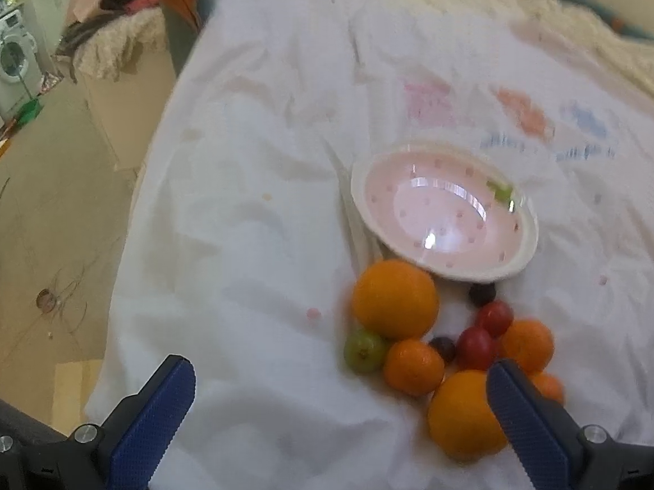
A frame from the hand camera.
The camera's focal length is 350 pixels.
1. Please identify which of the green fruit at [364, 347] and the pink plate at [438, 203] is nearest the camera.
The green fruit is the nearer one.
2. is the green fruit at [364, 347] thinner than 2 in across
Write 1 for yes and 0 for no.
1
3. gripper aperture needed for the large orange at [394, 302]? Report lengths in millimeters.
Looks like 63 mm.
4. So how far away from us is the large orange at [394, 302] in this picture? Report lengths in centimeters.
It's about 23.1 cm away.
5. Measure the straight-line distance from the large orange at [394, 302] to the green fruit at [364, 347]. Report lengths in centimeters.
I get 3.7 cm.
